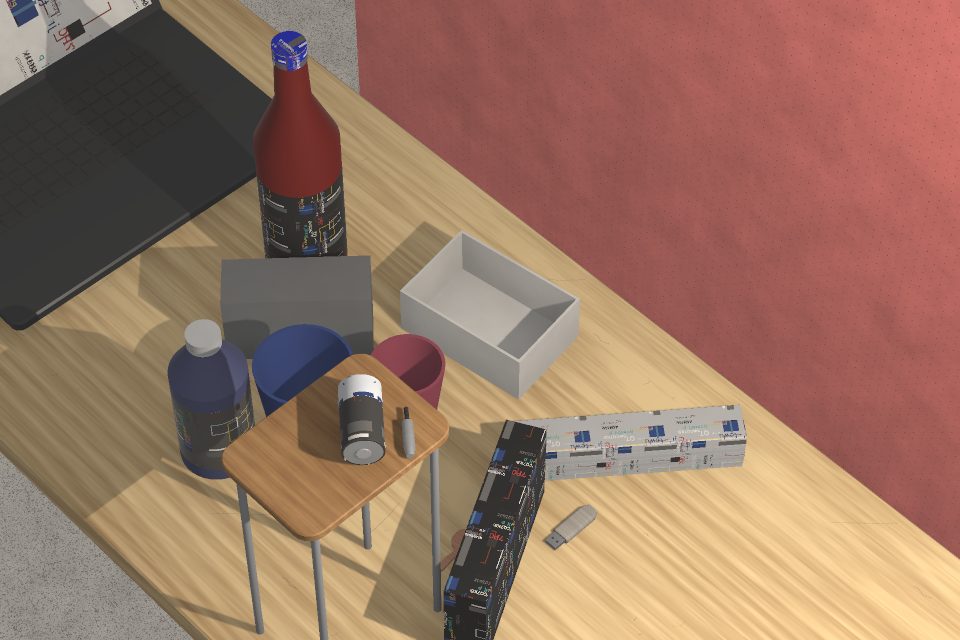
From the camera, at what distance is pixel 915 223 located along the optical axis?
2268 millimetres

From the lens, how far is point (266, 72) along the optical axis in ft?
7.902

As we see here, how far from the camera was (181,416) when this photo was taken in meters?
2.043

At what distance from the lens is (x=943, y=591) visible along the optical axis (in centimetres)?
203.1

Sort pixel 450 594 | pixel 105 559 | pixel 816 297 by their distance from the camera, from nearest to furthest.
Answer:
pixel 450 594, pixel 816 297, pixel 105 559

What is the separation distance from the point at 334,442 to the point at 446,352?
0.383 m

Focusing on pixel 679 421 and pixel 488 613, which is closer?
pixel 488 613

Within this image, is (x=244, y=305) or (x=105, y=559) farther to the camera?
(x=105, y=559)

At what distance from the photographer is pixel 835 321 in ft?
8.074

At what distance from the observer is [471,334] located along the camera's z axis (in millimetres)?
2133

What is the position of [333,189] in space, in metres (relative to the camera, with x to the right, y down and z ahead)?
(-0.129, -0.115, 2.121)

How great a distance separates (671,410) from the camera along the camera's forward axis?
2.093 metres

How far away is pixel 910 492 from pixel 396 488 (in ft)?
2.257

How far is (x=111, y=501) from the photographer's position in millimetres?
2086

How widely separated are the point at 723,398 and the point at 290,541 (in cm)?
41.0

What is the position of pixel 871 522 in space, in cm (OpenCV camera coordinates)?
(33.7, 17.4, 207.4)

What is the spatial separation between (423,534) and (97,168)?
519mm
